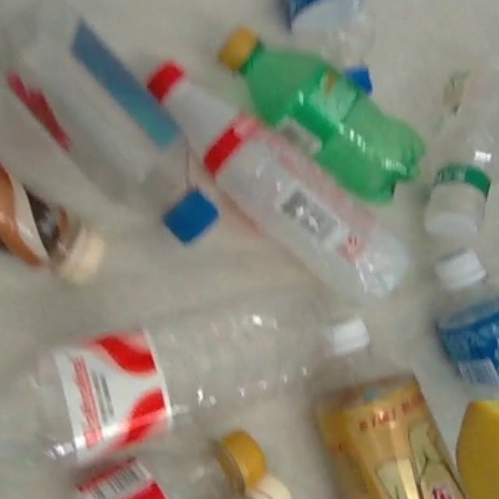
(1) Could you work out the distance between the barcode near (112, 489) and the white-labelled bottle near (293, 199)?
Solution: 19.1 centimetres
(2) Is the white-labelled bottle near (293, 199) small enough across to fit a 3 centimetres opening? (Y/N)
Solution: N
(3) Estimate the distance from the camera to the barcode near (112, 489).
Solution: 26.9 centimetres
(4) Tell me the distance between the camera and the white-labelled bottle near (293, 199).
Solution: 35.7 centimetres
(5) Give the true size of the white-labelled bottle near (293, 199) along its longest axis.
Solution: 20.2 centimetres
